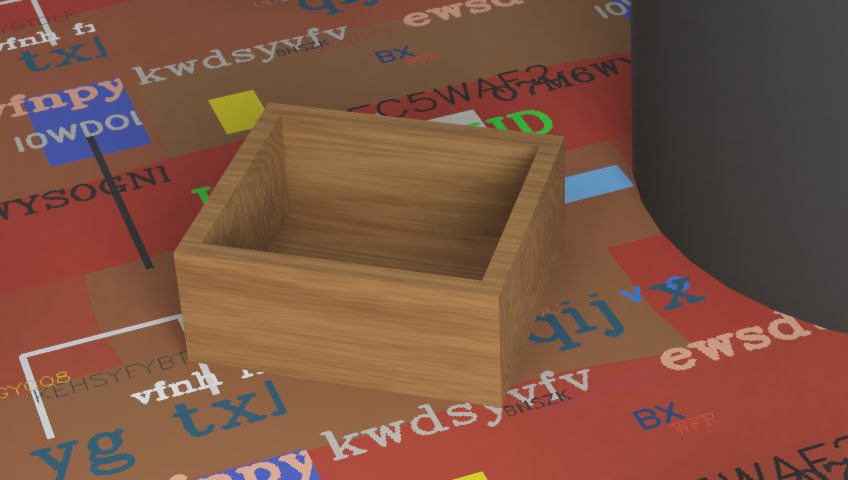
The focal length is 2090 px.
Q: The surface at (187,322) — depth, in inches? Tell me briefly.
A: It's roughly 23.4in from the lens.
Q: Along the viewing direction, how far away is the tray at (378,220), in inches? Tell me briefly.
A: Somewhere near 25.5in.
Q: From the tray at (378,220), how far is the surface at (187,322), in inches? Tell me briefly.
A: About 3.2in.
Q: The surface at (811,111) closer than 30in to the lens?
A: yes
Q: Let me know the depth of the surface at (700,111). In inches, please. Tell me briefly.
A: Depth: 23.5in.
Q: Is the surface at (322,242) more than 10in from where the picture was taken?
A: yes
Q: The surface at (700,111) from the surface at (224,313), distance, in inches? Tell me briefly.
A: Somewhere around 5.8in.
